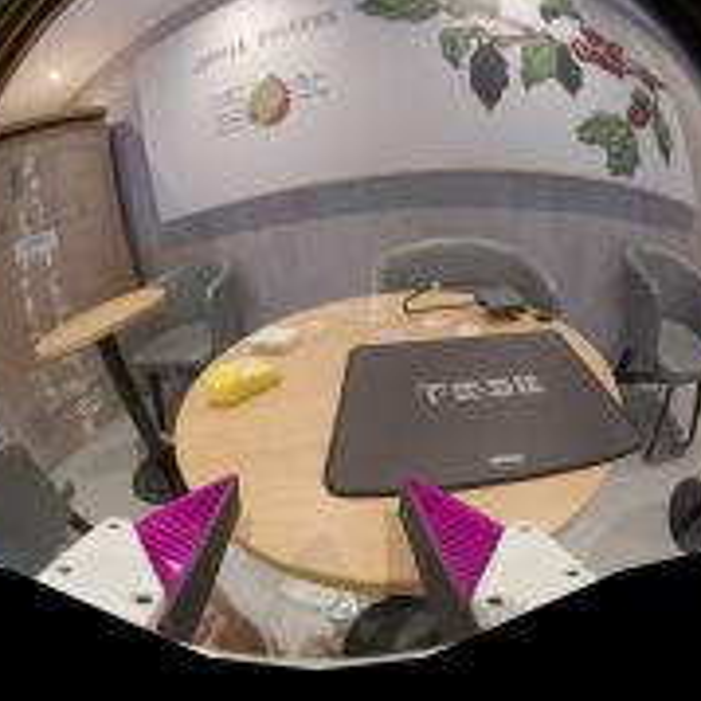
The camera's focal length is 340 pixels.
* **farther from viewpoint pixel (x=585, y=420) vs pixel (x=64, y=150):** Pixel (x=64, y=150).
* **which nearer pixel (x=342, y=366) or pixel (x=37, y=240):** Pixel (x=342, y=366).
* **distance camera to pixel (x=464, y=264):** 120.5 cm.
